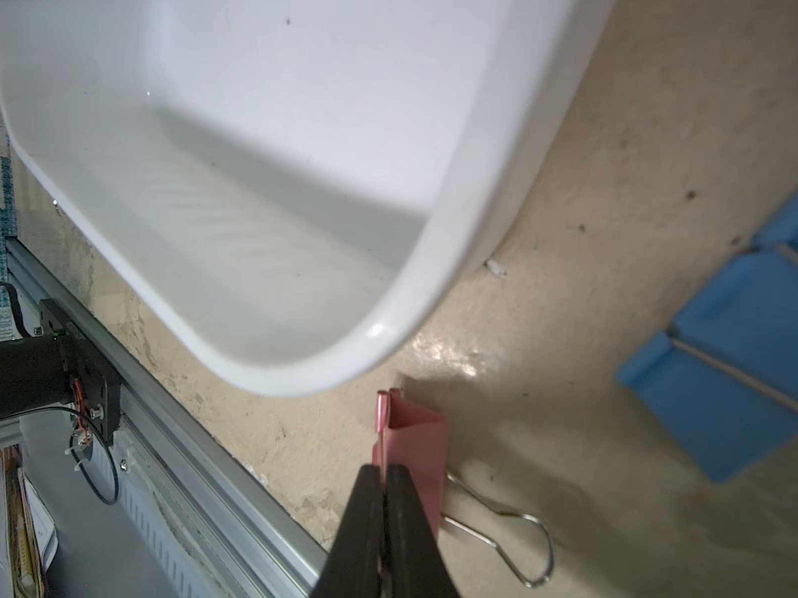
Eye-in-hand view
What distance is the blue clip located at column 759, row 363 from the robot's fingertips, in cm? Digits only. 8.7
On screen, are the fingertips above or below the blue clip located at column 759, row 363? Below
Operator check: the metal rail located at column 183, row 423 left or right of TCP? left
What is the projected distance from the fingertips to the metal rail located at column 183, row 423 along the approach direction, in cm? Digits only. 10.9
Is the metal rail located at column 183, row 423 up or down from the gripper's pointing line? down
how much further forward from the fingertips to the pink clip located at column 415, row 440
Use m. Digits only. 0.009
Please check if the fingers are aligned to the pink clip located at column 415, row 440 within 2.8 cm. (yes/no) Yes
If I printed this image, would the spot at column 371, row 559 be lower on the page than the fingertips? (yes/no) Yes
